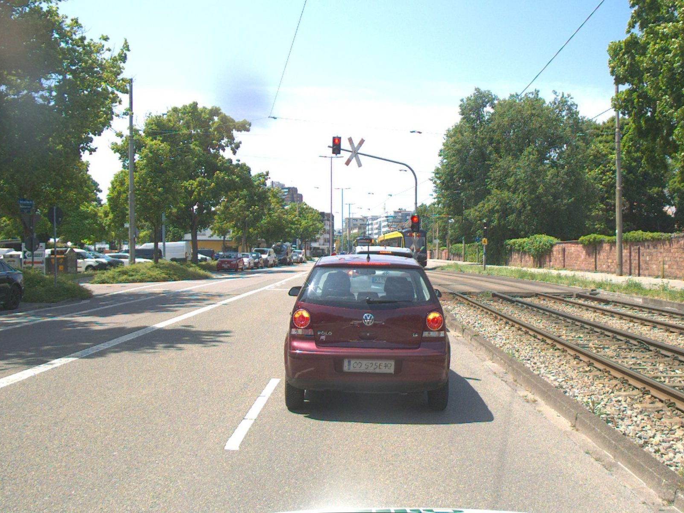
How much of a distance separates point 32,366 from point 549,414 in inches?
254

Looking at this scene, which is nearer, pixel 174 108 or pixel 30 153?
pixel 30 153

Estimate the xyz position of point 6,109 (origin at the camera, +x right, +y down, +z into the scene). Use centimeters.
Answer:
(-988, -413, 2078)

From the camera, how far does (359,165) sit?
3127 centimetres

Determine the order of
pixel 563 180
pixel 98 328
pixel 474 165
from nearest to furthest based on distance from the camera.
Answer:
pixel 98 328 < pixel 563 180 < pixel 474 165

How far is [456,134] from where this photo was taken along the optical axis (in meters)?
71.0

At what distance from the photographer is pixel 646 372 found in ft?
29.8

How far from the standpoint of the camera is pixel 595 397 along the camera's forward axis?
746 centimetres

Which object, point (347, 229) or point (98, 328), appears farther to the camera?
point (347, 229)

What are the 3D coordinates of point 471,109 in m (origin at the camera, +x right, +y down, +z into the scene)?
(13.89, -15.02, 73.34)

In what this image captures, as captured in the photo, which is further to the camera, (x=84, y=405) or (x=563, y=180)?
(x=563, y=180)

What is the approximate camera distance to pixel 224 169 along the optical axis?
5285 cm

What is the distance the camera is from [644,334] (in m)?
13.2

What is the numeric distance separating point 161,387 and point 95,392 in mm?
698

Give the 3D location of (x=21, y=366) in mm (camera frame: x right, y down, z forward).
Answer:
(-4103, 1344, 9036)

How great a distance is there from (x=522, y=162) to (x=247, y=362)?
61699 millimetres

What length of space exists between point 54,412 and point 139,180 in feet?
115

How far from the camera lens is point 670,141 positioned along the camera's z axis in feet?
99.1

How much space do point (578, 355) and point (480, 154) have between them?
211 ft

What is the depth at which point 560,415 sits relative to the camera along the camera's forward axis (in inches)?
262

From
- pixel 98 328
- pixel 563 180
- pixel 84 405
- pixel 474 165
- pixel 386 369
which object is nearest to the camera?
pixel 386 369

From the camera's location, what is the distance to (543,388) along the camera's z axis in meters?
7.63

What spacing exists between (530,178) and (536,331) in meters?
56.5
